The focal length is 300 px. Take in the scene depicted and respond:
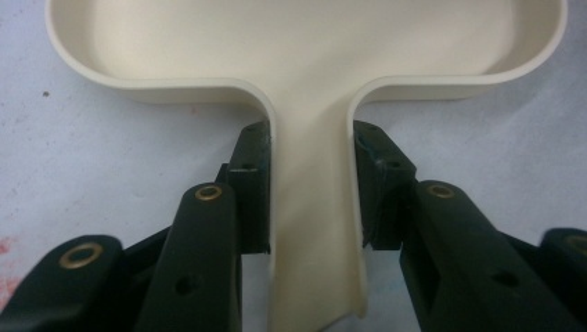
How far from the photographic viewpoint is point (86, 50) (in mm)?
109

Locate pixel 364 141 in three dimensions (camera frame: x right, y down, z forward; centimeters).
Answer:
(2.1, -0.7, 9.0)

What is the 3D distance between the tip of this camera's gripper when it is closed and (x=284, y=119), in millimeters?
15

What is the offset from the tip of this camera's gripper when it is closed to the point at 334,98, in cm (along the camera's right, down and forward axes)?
(1.1, -2.1, 0.5)

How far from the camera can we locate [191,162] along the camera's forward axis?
11.1cm

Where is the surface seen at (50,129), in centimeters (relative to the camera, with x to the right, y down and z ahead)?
(-9.4, -1.4, 11.5)

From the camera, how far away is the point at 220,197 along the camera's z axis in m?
0.072

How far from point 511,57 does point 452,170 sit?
46 mm

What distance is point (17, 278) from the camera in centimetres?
10.5

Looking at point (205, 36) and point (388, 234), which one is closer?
point (388, 234)

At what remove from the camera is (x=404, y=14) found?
0.400 ft

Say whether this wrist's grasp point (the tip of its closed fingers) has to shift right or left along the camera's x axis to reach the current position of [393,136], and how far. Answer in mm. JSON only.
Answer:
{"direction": "right", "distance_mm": 32}

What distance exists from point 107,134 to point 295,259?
3.34 inches

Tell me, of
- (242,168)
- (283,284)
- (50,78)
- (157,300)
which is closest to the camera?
(157,300)

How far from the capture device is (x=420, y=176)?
0.109 meters

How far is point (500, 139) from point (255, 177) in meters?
0.094

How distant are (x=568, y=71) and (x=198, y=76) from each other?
14.3 cm

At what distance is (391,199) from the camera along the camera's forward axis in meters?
0.077

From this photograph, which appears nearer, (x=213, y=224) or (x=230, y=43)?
(x=213, y=224)

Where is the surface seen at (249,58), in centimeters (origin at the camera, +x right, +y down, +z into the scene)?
(-1.8, -4.3, 12.0)

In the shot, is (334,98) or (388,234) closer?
(388,234)

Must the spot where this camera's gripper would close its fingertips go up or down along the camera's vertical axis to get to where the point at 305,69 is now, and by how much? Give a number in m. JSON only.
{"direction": "up", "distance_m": 0.033}

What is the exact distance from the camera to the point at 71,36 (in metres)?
0.106

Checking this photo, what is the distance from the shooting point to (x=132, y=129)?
114 millimetres

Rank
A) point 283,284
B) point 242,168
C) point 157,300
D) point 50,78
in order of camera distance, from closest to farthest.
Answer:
point 157,300 → point 242,168 → point 283,284 → point 50,78

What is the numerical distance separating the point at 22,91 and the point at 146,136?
5.4 cm

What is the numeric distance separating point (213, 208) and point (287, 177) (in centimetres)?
4.3
